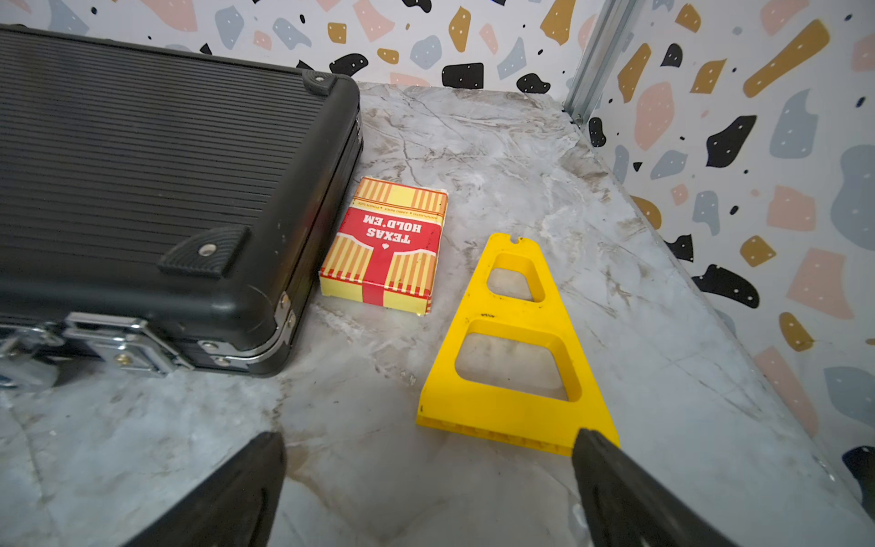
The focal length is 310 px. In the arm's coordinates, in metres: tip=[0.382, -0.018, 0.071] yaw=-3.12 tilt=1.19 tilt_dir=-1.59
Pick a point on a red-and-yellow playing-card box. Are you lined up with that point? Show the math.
Red-and-yellow playing-card box: pixel (388, 244)
Going straight down, the gripper lands at: (419, 484)
Gap right in the image ~ -0.025 m
Gap up in the image ~ 0.117 m
Image right, in the arm's axes = (cos(yaw), sin(yaw)) = (cos(-3.12), sin(-3.12)) = (-1.000, -0.022)
Image up, in the arm's axes = (-sin(yaw), cos(yaw)) = (0.022, -1.000)
Move = gap right * image right + gap up * image up = -0.025 * (-1.000, -0.022) + 0.117 * (0.022, -1.000) = (0.028, -0.116) m
Target = tip + move = (0.382, -0.018) + (0.028, -0.116) = (0.410, -0.134) m
Length of the move = sqrt(0.028**2 + (-0.116)**2) = 0.119 m
Lined up (within 0.02 m)? 0.119 >= 0.02, so no
